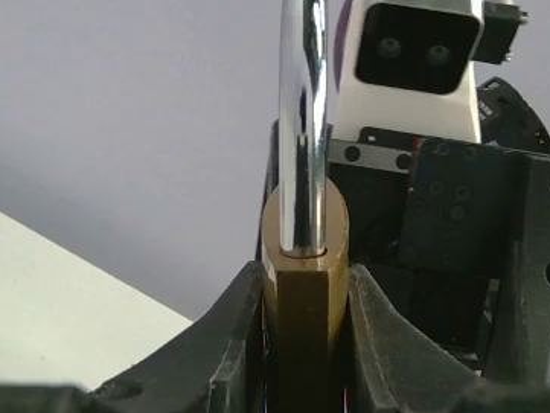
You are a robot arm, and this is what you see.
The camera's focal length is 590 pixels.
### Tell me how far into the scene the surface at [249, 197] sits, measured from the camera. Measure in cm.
69.7 cm

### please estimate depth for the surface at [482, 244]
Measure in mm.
219 mm

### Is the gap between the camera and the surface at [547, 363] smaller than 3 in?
No

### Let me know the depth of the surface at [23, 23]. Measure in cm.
63.3 cm

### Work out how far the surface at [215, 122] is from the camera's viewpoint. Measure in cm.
66.6 cm

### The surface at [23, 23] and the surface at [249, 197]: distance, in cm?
30.1 cm

